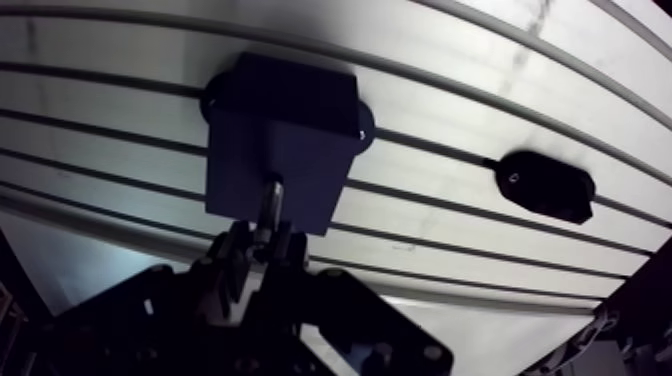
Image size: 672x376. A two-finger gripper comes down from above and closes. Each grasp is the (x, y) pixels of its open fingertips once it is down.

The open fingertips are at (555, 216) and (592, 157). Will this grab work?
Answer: Yes

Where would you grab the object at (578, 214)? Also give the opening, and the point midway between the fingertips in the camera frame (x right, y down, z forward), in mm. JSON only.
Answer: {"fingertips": [[533, 215], [570, 147]], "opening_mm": 74, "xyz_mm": [177, -12, 273]}

